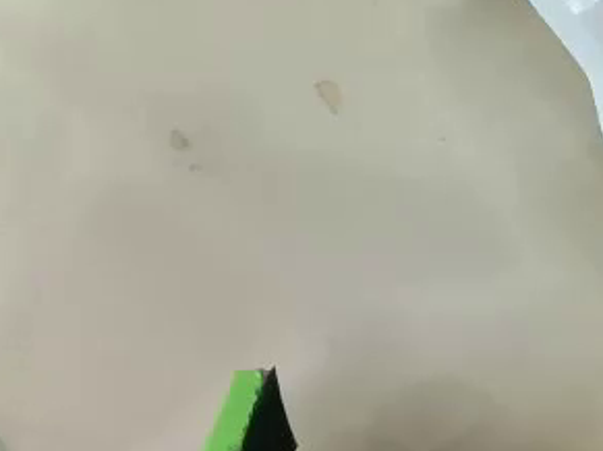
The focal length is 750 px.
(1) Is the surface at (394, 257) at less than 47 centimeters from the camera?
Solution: yes
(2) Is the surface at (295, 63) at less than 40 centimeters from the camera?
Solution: yes
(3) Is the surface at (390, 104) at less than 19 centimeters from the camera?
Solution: no
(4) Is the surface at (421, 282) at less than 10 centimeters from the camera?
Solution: no
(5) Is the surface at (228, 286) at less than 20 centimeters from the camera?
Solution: no
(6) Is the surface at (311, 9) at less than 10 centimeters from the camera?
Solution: no
